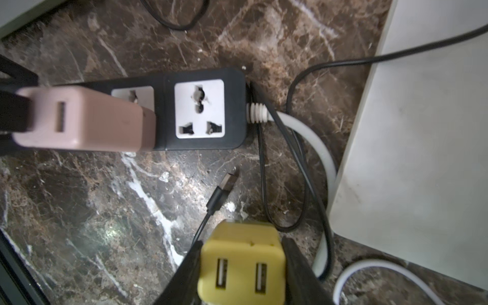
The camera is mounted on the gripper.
Query: The loose USB plug located at (228, 182) left of the gripper?
Result: Yes.
Query: Is the pink charger located at (87, 119) sitting left or right of the fingertips?
Result: left
Query: Work out where to send the fingers, relative to themselves, to reach the black power strip located at (236, 79). Report lengths in inches.
Result: 0.2 to the left; 3.1 up; 2.0 forward
Query: Hey, is the laptop charger located at (241, 263) within 1.1 in of your fingertips right now?
Result: Yes.
Query: Along the viewing direction, how far away is the loose USB plug located at (228, 182), in inches? Just the number.
Result: 5.2
Query: In the image, to point at the loose USB plug located at (228, 182), up or down for the end effector?
Result: up
